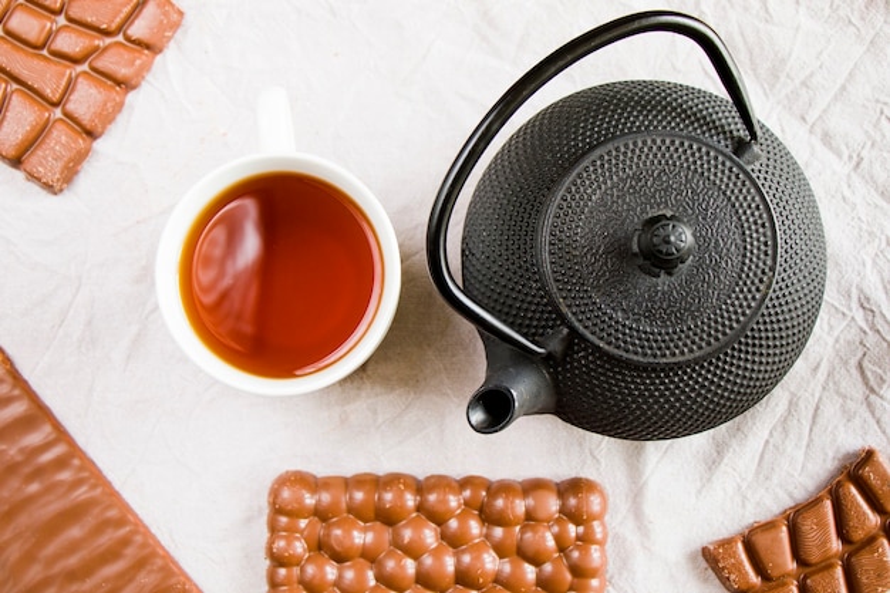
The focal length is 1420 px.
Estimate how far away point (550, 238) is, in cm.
46.8
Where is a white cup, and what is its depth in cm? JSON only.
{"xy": [209, 194], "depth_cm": 51.4}
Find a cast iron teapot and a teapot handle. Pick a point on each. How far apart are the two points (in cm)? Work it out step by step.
Cast iron teapot: pixel (631, 250), depth ≈ 45.3 cm
Teapot handle: pixel (518, 100), depth ≈ 44.2 cm
Gap across the image ≈ 6.0 cm
Depth gap = 45.3 - 44.2 = 1.1 cm
Total distance = sqrt(gap across the image^2 + depth gap^2) = sqrt(6.0^2 + 1.1^2) = 6.1 cm
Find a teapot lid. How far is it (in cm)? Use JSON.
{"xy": [660, 249], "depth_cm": 43.7}
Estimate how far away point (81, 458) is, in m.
0.57
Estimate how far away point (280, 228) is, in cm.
52.9
